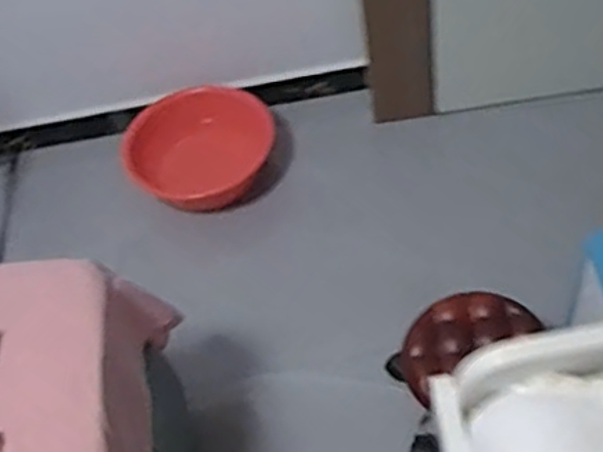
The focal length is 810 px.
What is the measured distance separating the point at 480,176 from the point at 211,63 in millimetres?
791

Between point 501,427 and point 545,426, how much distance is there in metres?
0.04

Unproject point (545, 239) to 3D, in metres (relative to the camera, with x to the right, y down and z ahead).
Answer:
(0.548, 0.029, 1.792)

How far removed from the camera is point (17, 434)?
1.10 m

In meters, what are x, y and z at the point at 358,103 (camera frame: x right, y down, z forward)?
(0.148, -0.311, 2.107)

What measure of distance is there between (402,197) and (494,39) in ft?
1.42

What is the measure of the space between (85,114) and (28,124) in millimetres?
152

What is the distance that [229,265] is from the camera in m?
1.98

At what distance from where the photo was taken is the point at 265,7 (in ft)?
7.15

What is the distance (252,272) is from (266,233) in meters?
0.11

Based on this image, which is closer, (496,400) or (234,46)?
(496,400)

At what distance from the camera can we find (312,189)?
2.07 metres

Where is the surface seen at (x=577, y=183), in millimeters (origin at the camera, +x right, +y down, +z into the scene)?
(621, -95, 1801)

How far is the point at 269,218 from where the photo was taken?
6.695 ft

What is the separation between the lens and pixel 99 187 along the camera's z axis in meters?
2.08

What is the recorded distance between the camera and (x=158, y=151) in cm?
207.4

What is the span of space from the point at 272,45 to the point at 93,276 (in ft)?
3.60

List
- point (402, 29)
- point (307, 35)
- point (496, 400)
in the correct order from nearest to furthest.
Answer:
point (496, 400), point (402, 29), point (307, 35)

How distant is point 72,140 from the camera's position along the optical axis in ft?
7.32

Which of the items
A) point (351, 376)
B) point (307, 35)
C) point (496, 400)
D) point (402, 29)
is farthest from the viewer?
point (307, 35)

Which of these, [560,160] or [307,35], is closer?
[560,160]

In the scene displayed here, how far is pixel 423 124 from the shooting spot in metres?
2.08
